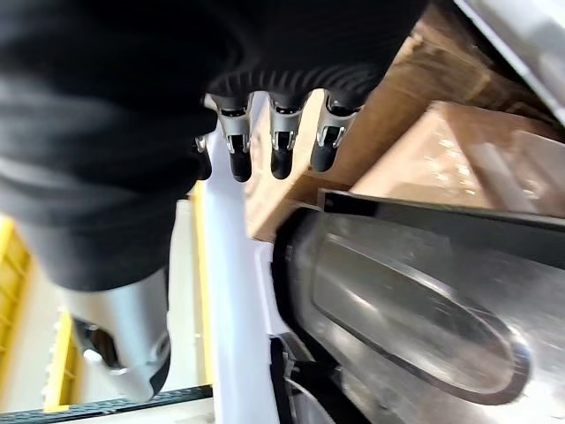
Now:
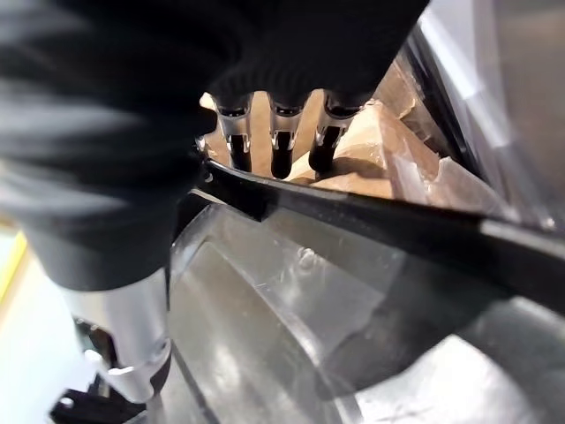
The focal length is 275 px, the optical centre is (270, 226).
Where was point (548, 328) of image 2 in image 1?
out of view
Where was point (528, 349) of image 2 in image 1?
out of view
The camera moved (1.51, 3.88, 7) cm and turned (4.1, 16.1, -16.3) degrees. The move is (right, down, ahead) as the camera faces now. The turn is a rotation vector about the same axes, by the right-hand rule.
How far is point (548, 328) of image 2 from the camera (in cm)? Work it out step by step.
Same point in image 1: out of view, so can't triangulate
Depth by eye ≈ 6.3 cm
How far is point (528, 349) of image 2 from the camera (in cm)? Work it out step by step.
Same point in image 1: out of view, so can't triangulate
Depth by eye ≈ 6.6 cm
